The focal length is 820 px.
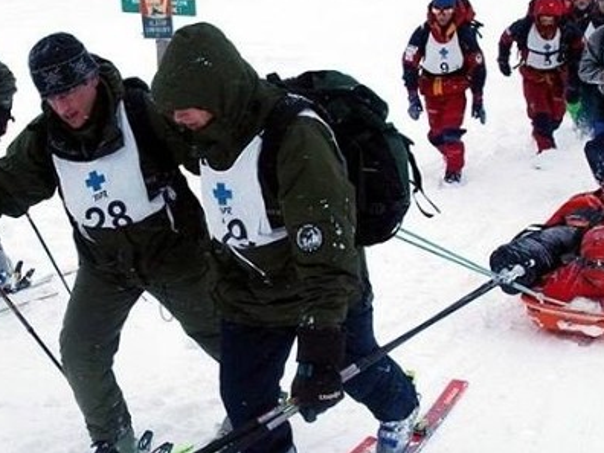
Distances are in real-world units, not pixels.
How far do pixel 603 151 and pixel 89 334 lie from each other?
19.2 feet

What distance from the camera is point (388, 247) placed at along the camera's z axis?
6.94 m

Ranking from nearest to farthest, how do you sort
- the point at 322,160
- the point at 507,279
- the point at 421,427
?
1. the point at 322,160
2. the point at 421,427
3. the point at 507,279

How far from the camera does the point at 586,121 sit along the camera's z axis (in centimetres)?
1037

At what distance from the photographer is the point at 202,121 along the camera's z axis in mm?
2710

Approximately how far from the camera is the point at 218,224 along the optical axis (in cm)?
298

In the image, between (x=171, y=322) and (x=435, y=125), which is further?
(x=435, y=125)

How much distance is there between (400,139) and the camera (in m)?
3.06

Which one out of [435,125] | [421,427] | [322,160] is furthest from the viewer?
[435,125]

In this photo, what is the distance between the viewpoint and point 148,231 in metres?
3.36

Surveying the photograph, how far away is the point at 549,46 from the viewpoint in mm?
10110

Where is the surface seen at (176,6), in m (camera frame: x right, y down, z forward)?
(-1.17, -2.05, 7.62)

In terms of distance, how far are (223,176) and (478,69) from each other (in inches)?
253

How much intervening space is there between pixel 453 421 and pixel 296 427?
0.77m

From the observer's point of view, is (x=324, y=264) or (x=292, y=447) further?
(x=292, y=447)

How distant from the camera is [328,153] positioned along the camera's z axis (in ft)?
8.96

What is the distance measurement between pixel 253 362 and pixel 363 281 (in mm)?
542

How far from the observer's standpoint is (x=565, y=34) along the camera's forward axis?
1017cm

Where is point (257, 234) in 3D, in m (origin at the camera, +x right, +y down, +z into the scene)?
(-0.16, 0.03, 2.91)

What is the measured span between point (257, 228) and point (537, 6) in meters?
8.10

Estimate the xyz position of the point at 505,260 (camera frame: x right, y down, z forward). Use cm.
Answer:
(118, 20, 509)

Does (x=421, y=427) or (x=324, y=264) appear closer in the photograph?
(x=324, y=264)

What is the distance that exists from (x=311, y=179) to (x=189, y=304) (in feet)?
3.77
